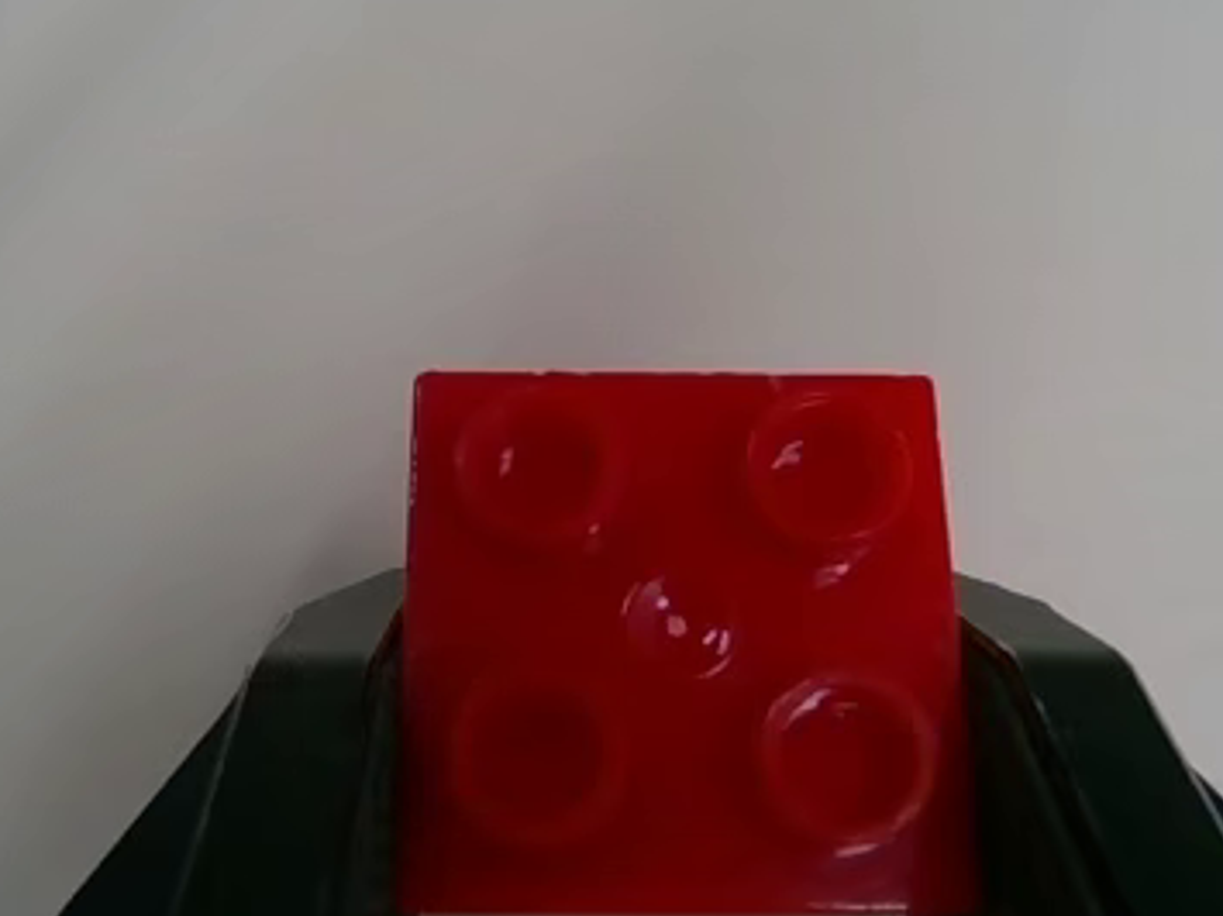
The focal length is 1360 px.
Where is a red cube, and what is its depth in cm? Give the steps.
Position in the image: (687, 704)
Edge pixels: (404, 643), (956, 643)
Size in pixels = 956 - 404 = 552 px
Physical size ~ 3.1 cm
Depth = focal length * physical size / size in pixels = 1360 * 3.1 / 552 = 7.6 cm
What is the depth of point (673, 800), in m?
0.074
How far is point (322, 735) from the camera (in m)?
0.070
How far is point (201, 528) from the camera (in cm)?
11.1
